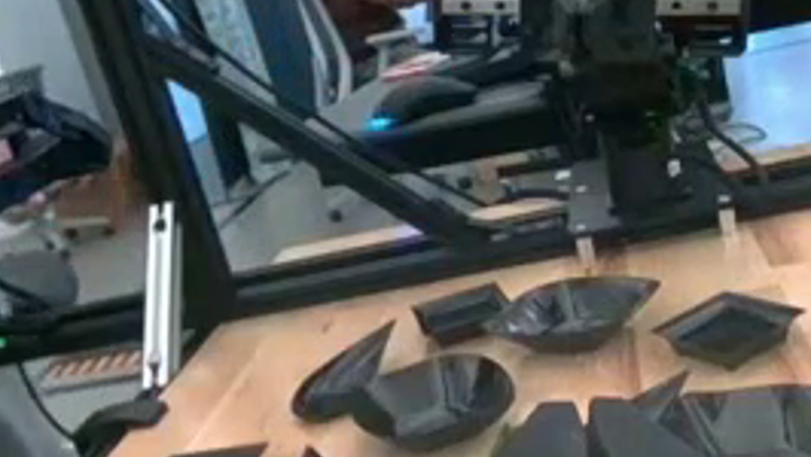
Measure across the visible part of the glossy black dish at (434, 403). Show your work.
Physical size ≈ 8.3 cm
Opposite edges: (364, 427), (512, 378)
Size in pixels = √((512 - 364)² + (427 - 378)²) = 156 px
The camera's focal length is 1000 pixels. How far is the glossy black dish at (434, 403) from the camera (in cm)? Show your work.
Depth = focal length × physical size / size in pixels = 1000 × 8.3 / 156 = 53.2 cm
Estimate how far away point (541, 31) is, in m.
0.567
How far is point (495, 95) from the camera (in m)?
1.146
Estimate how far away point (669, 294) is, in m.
0.651
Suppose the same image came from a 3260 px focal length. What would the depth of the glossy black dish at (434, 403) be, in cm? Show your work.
Depth = focal length × physical size / size in pixels = 3260 × 8.3 / 156 = 173.4 cm
